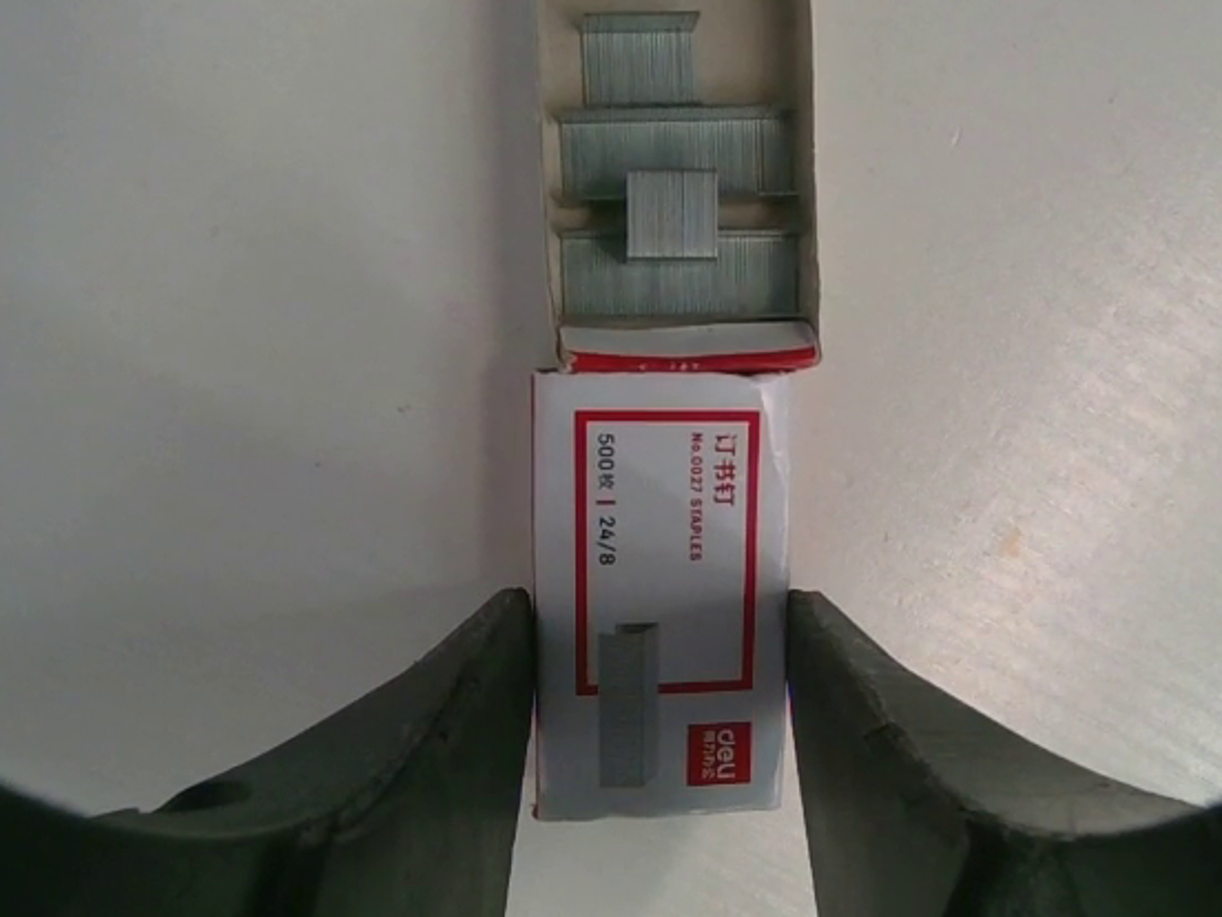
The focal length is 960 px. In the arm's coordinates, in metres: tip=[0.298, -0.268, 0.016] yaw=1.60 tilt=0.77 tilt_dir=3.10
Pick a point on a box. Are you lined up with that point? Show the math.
Box: pixel (660, 446)
Where the gripper would land if it went straight down: (658, 615)
Error right in the image ≈ 0.000 m
Error up in the image ≈ 0.027 m
Image right, in the arm's axes = (cos(yaw), sin(yaw)) = (cos(1.60), sin(1.60)) = (-0.029, 1.000)
Image up, in the arm's axes = (-sin(yaw), cos(yaw)) = (-1.000, -0.029)
Move = error right × image right + error up × image up = 0.000 × (-0.029, 1.000) + 0.027 × (-1.000, -0.029) = (-0.027, -0.001) m
Target = tip + move = (0.298, -0.268) + (-0.027, -0.001) = (0.271, -0.269) m
Length of the move = √((-0.027)² + (-0.001)²) = 0.027 m
Lined up (within 0.02 m)? 0.027 ≥ 0.02, so no
